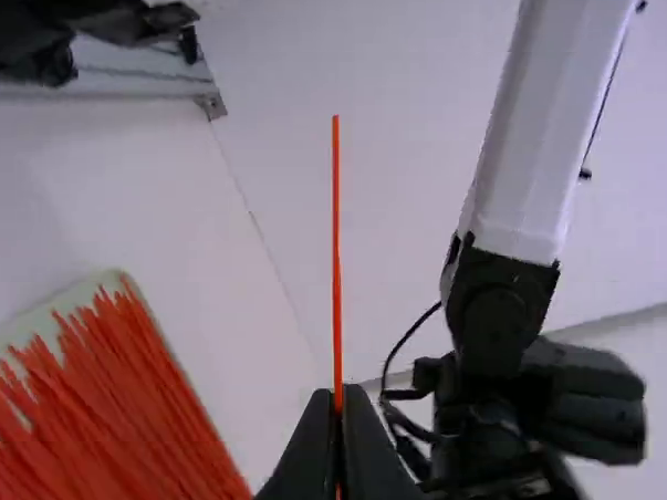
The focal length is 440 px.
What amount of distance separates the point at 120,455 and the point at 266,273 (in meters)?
0.477

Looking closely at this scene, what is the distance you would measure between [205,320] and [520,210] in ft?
1.467

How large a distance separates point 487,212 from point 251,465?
1.590ft

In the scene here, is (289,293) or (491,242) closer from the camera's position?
(491,242)

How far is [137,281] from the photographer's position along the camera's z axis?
475 millimetres

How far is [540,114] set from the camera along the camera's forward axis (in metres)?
0.234

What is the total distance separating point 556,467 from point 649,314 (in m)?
0.799

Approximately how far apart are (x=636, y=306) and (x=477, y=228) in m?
0.772

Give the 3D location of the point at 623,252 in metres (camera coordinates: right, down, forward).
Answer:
(0.536, 0.005, 0.791)

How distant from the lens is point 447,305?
26.1cm

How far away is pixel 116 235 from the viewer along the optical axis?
0.467m

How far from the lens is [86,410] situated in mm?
355

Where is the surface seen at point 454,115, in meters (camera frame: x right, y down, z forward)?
(0.206, -0.230, 0.740)

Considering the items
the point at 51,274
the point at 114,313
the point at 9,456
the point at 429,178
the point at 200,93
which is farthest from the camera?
the point at 429,178

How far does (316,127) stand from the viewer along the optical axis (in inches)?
30.43

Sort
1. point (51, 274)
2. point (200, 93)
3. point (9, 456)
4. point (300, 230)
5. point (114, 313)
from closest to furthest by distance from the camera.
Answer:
point (9, 456)
point (51, 274)
point (114, 313)
point (200, 93)
point (300, 230)

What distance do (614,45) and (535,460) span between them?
0.214m

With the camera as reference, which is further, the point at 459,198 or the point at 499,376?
the point at 459,198

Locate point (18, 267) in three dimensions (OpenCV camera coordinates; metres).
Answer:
(-0.253, 0.014, 0.346)

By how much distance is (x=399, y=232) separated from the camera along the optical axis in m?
0.822

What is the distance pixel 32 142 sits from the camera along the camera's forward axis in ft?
1.311

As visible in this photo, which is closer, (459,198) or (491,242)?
(491,242)

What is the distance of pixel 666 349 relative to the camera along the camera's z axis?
2.736 ft
